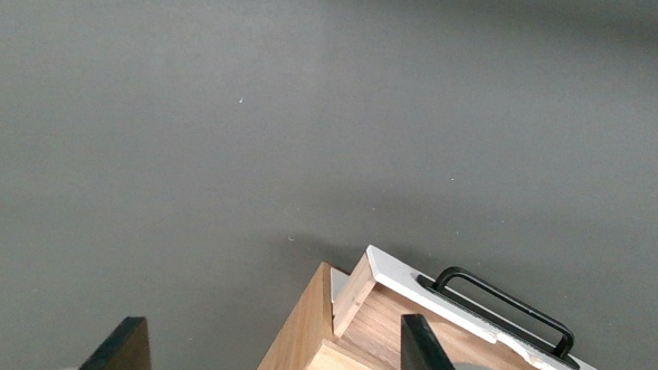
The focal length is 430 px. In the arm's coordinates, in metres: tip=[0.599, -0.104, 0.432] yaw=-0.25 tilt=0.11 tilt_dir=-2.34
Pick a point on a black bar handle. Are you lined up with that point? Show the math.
Black bar handle: at (450, 273)
Spot straight below the gripper: (313, 167)
Offset right in the image ≈ 0.147 m
Offset up in the image ≈ -0.089 m
Image right, in the arm's axes = (cos(yaw), sin(yaw)) = (cos(-0.25), sin(-0.25)) = (0.969, -0.247)
Image up, in the arm's axes = (-sin(yaw), cos(yaw)) = (0.247, 0.969)
Move = offset right × image right + offset up × image up = 0.147 × (0.969, -0.247) + (-0.089) × (0.247, 0.969) = (0.120, -0.123) m
New position = tip + move = (0.599, -0.104) + (0.120, -0.123) = (0.719, -0.227) m
Length of the move = √(0.120² + (-0.123)²) = 0.172 m
Lined up (within 0.02 m)? 0.172 ≥ 0.02, so no
